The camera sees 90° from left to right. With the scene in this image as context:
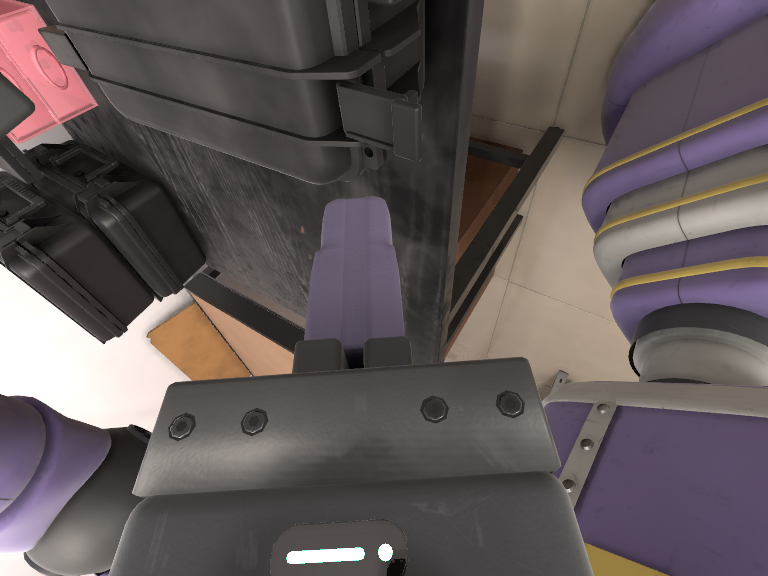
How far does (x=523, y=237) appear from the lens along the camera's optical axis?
1.268 metres

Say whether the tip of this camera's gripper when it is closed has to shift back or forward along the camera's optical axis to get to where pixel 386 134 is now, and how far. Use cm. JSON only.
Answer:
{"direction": "forward", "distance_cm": 3.9}

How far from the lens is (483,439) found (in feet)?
0.203

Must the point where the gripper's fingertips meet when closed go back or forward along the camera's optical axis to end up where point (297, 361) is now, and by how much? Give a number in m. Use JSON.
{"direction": "back", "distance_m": 0.046}

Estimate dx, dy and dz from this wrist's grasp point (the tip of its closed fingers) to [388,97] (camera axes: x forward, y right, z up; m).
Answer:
(0.023, 0.010, 0.052)

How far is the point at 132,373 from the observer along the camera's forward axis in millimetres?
1137

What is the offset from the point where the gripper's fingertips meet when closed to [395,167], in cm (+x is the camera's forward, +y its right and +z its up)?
(20.4, 1.9, 8.1)

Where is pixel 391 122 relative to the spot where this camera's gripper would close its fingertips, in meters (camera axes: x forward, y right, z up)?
(0.032, 0.012, 0.046)

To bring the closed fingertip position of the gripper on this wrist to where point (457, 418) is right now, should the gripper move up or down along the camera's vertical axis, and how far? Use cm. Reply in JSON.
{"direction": "down", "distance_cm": 4.6}

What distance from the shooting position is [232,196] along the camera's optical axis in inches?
21.27

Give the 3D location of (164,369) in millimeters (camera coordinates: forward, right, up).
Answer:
(1234, -711, -264)

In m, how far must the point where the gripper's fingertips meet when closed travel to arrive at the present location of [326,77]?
0.074

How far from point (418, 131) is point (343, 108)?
1.65 inches

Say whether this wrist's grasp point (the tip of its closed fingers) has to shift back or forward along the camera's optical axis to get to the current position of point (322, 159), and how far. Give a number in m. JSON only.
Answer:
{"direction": "forward", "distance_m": 0.068}

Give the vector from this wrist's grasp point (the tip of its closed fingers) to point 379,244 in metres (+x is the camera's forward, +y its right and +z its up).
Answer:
(-0.022, 0.007, -0.012)

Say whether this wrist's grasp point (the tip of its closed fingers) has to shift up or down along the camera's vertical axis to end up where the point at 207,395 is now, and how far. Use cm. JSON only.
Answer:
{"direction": "down", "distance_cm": 4.4}

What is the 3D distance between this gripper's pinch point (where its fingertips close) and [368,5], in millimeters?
116

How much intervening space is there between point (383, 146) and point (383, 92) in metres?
0.022

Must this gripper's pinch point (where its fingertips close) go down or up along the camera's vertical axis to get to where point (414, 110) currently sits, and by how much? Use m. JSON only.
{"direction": "up", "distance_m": 0.044}

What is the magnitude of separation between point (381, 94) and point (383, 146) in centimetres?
2.2
